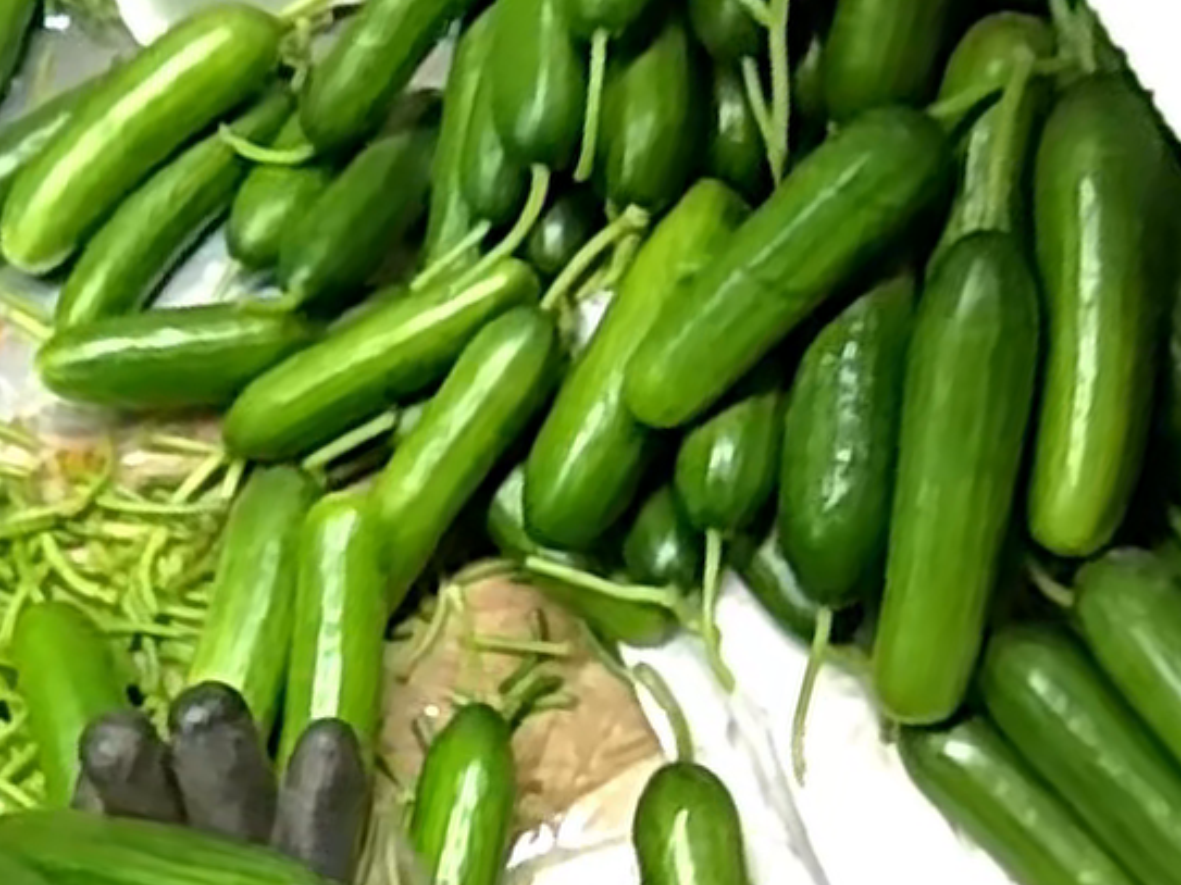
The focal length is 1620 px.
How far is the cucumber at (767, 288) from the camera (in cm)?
43.5
